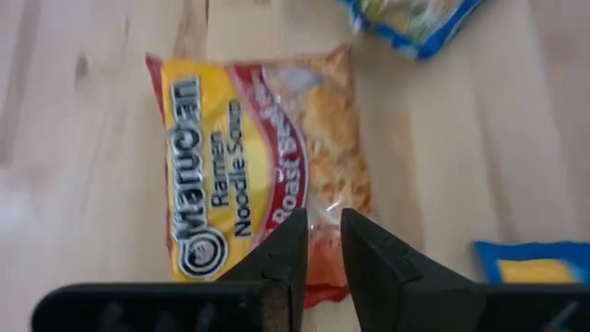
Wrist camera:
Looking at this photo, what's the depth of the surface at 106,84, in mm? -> Roughly 193 mm.
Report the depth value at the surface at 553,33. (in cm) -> Roughly 19.6 cm.
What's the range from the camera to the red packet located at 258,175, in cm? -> Roughly 14.4 cm.
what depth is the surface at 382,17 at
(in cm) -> Roughly 17.4 cm.
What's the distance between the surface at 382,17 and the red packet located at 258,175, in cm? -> Roughly 11.9 cm.
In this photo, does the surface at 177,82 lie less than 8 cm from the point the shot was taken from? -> Nope.
